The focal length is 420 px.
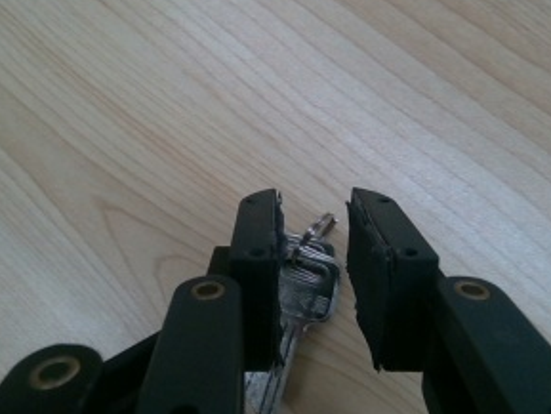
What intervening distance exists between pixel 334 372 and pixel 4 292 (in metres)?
0.12

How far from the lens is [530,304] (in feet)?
0.42

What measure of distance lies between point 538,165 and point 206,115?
113 millimetres

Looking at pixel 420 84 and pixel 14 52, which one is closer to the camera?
pixel 420 84

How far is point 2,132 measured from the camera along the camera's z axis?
0.16 m

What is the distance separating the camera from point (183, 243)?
144 mm

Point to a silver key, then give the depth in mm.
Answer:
[307,294], 111 mm

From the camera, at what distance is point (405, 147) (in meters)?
0.14

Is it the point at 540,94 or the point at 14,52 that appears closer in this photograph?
the point at 540,94

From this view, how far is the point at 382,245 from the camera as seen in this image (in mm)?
79

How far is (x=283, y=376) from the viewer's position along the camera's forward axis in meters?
0.13

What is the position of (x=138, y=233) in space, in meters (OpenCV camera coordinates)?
(-0.048, 0.009, 0.147)

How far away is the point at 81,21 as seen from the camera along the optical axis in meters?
0.16

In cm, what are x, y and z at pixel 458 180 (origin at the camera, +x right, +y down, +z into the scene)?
(6.0, -0.9, 13.6)

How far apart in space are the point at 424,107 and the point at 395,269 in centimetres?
8.4

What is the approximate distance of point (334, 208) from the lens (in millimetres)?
139

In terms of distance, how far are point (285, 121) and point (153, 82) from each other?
0.05 metres
